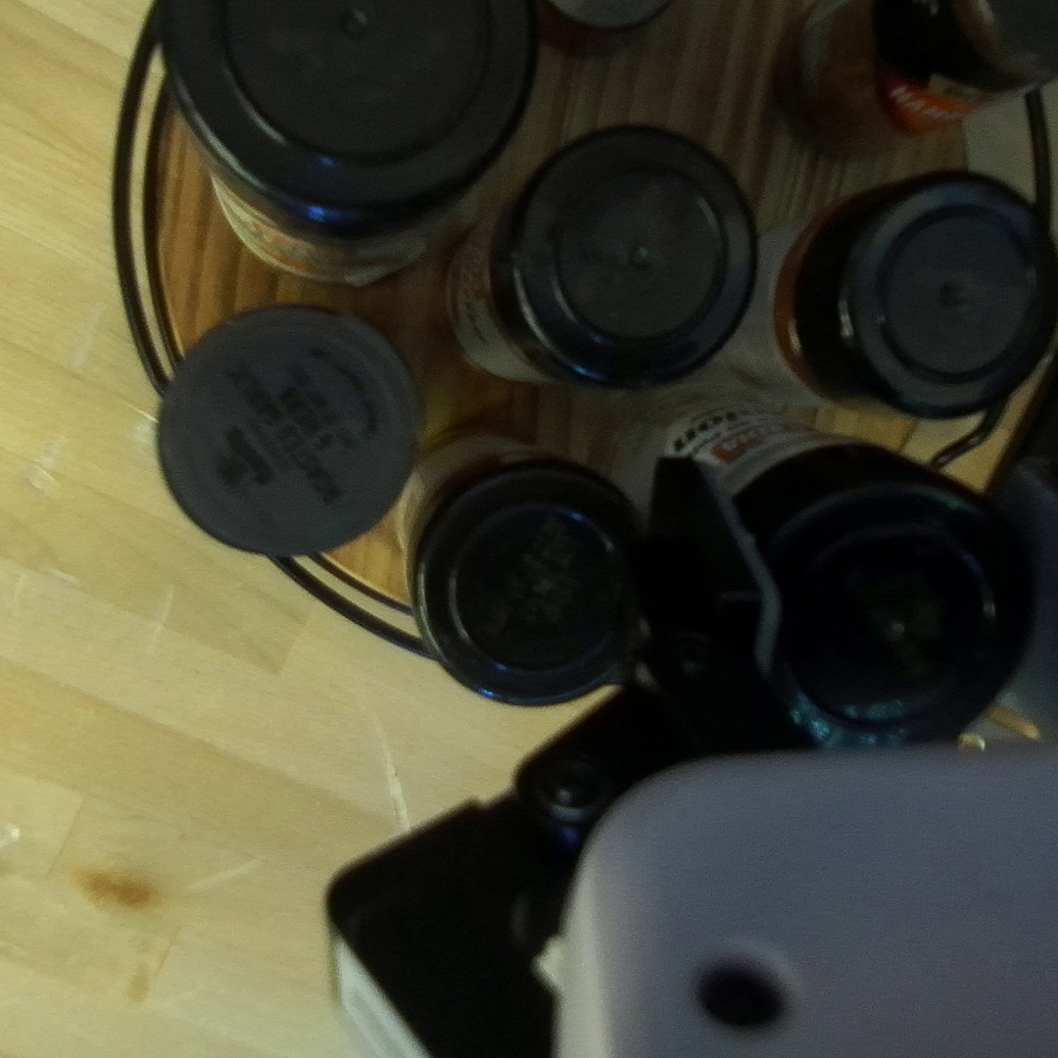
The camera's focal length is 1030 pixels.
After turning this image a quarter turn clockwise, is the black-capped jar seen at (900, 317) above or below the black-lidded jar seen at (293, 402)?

below

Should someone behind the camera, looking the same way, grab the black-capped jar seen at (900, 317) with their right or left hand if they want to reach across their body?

left

